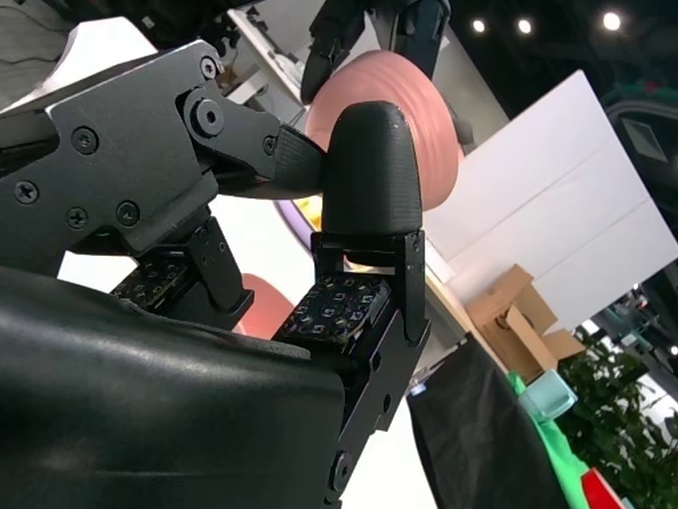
Which lies at a shorter distance from the camera: the surface at 433,417 or the raised bowl at pixel 438,132? Use a full sentence.

When the surface at 433,417 and the raised bowl at pixel 438,132 are compared by distance to the camera, the closer is the raised bowl at pixel 438,132.

Which lies at a shorter distance from the camera: the surface at 464,75 or the surface at 505,435? Use a full sentence.

When the surface at 464,75 and the surface at 505,435 are compared by distance to the camera, the closer is the surface at 505,435.

Which lies at a shorter distance from the camera: the surface at 661,235 or the surface at 299,212? Use a full sentence.

When the surface at 661,235 and the surface at 299,212 are compared by distance to the camera, the closer is the surface at 299,212.

Which lies at a shorter distance from the camera: the surface at 568,259 or the surface at 633,125? Use a full sentence.

When the surface at 568,259 and the surface at 633,125 are compared by distance to the camera, the closer is the surface at 568,259.

From the surface at 568,259, how far is the raised bowl at pixel 438,132? Use a full sentence.

In the real scene, the surface at 568,259 and the raised bowl at pixel 438,132 are separated by 232 cm, point to point.

